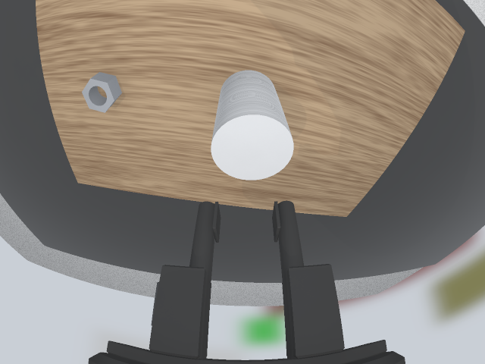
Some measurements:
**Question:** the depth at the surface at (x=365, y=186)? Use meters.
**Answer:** 0.277 meters

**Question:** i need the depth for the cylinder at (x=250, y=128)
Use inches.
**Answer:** 4.7 inches

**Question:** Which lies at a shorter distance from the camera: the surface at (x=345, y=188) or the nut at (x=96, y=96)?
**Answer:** the nut at (x=96, y=96)

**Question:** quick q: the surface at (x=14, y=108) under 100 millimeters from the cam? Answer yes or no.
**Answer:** no

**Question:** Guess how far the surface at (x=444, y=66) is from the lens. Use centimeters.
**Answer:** 14.0 centimeters

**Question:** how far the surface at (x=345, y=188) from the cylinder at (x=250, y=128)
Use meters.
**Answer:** 0.214 meters

